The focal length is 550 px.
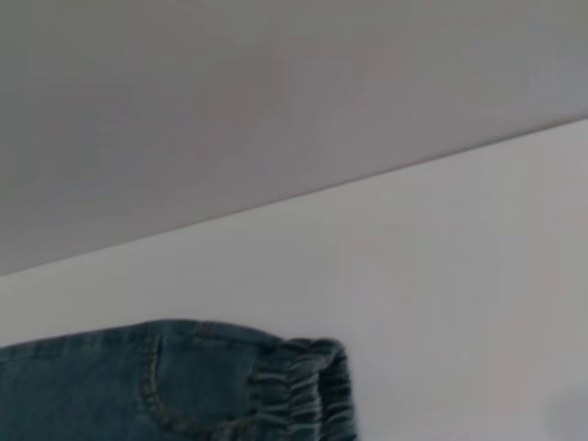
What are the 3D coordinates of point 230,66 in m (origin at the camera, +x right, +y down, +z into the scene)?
(-0.042, -0.094, 0.338)

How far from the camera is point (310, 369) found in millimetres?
312

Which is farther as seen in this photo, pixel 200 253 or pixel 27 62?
pixel 200 253

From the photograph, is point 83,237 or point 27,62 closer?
point 27,62

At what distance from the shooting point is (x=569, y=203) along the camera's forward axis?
38.3 cm

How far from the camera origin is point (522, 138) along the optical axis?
0.437 metres

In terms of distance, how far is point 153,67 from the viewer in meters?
0.332

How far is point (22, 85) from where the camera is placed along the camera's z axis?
1.083ft

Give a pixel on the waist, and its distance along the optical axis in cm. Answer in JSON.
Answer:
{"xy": [312, 386], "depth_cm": 30.7}

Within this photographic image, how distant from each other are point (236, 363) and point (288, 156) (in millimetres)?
156

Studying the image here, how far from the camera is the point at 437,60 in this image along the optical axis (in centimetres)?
36.1

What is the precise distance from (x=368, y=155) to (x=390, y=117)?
0.041m

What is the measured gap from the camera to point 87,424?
0.352 metres

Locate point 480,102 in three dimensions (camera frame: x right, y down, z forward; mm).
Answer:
(129, -86, 401)

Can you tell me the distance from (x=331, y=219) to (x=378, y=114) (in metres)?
0.089

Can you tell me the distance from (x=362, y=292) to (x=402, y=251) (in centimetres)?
4.4

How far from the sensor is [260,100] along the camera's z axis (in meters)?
0.364
